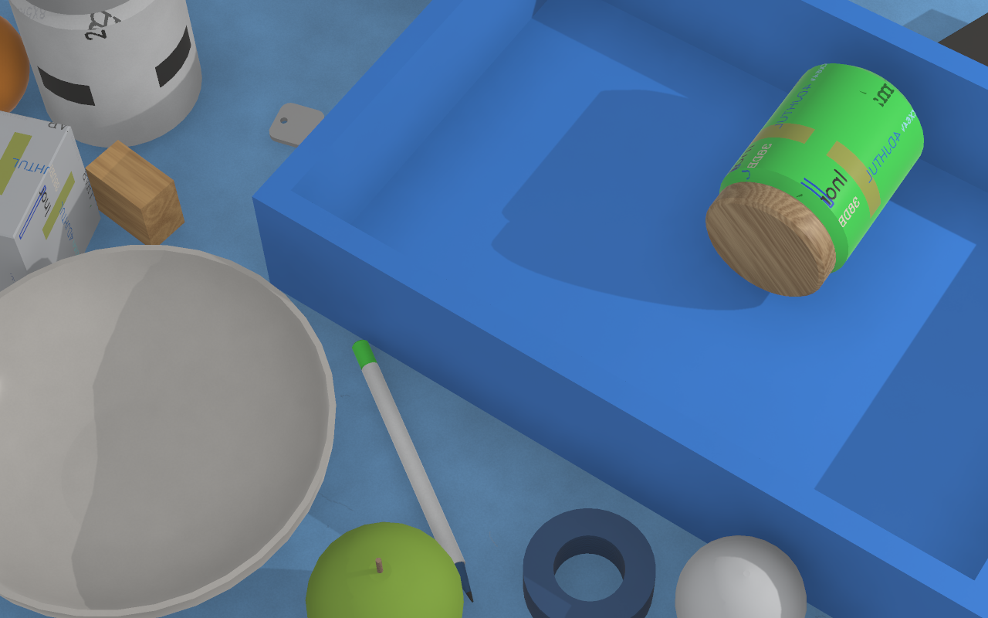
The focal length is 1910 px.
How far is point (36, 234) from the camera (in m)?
0.905
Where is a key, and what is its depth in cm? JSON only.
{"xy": [294, 124], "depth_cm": 100.7}
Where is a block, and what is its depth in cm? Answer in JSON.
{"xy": [135, 194], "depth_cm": 94.4}
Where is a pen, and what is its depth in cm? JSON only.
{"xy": [410, 459], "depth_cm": 89.3}
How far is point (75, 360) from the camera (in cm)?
92.0
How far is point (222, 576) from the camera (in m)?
0.849
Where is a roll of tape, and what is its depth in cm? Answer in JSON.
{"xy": [588, 539], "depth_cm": 86.3}
